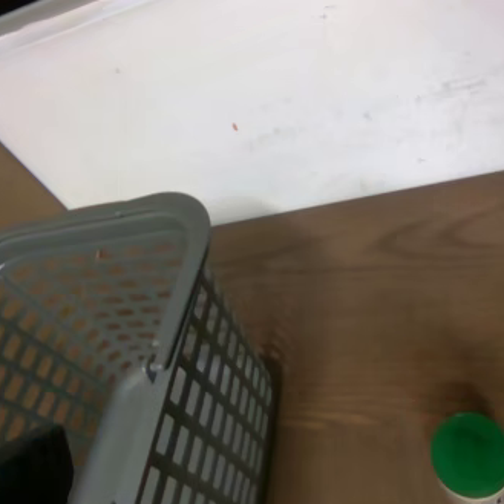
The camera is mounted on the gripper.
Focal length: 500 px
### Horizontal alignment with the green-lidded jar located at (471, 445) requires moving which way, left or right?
From what I can see, right.

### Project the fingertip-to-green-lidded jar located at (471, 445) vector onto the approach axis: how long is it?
Close to 0.24 m.

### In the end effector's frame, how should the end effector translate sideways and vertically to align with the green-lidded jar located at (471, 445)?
Move the gripper 0.14 m to the right and 0.24 m down.

